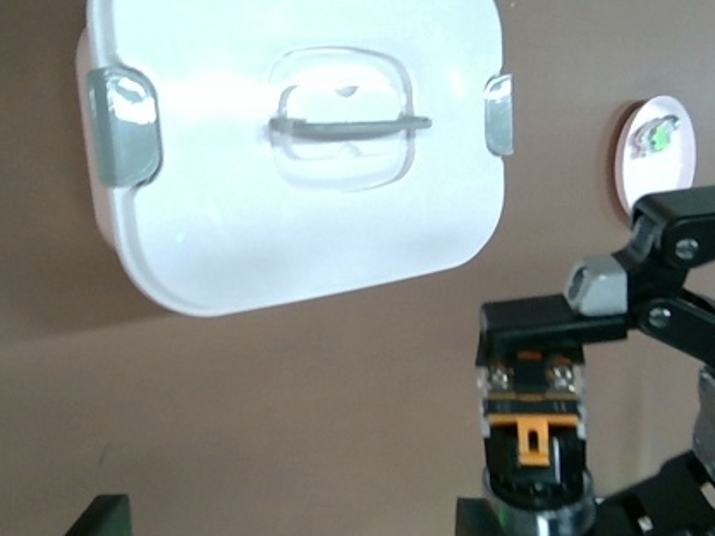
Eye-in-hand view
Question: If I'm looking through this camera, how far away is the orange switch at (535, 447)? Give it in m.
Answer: It's 0.27 meters away.

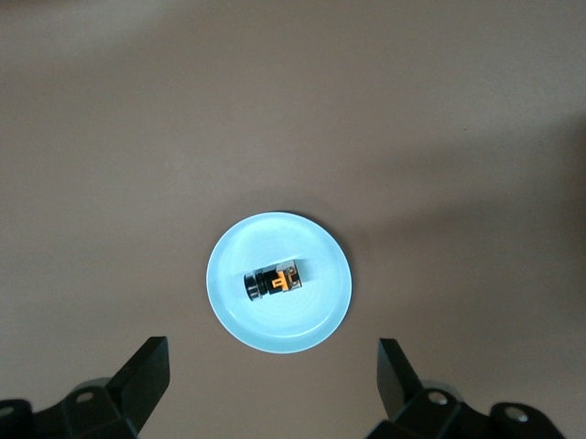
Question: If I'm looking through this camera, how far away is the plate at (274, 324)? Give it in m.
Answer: It's 0.47 meters away.

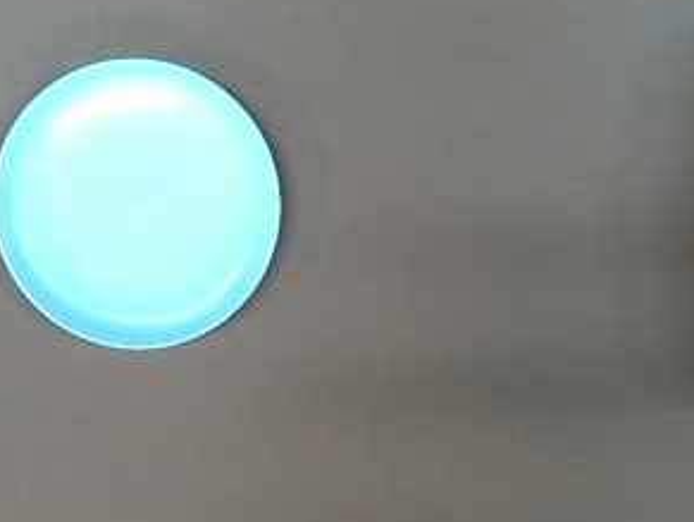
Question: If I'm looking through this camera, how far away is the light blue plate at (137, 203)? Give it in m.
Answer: It's 0.59 meters away.

